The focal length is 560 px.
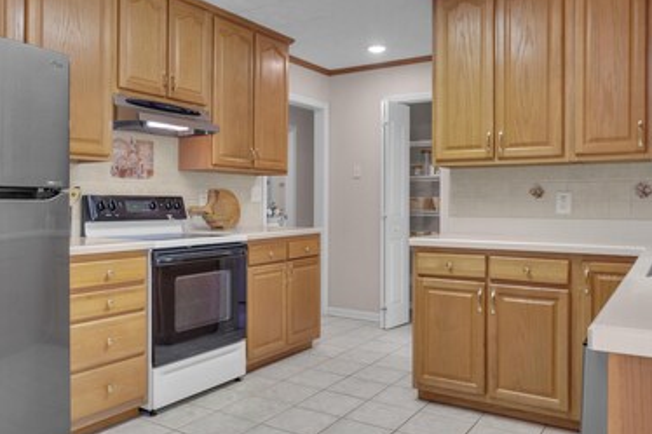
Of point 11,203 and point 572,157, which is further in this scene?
point 572,157

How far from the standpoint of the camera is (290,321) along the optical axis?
3962mm

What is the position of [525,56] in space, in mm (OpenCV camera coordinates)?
(1096, -886, 3135)

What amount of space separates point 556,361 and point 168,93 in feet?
8.56

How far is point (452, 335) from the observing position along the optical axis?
3092 millimetres

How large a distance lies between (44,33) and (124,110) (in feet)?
1.81

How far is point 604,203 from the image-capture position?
10.8 ft

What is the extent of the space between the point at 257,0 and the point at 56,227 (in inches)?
81.4

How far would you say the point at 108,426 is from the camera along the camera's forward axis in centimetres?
274

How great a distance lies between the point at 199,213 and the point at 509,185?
2.08m

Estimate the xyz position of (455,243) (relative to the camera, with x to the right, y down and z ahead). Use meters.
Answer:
(0.69, 0.14, 3.04)

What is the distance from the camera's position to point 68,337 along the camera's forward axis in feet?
7.33

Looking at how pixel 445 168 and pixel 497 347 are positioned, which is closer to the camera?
pixel 497 347

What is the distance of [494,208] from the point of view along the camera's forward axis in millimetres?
3608

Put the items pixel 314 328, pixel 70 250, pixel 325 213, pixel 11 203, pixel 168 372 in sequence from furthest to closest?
pixel 325 213
pixel 314 328
pixel 168 372
pixel 70 250
pixel 11 203

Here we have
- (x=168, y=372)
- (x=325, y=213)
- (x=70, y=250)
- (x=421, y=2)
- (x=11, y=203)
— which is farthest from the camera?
(x=325, y=213)

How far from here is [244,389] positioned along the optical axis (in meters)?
3.32

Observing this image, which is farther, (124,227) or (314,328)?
(314,328)

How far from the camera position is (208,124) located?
346cm

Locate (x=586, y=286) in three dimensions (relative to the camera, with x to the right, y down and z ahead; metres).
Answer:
(1.24, 0.33, 2.73)

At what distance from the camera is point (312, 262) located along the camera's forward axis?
420 cm

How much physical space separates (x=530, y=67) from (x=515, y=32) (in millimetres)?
218

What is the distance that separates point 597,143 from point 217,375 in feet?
8.05
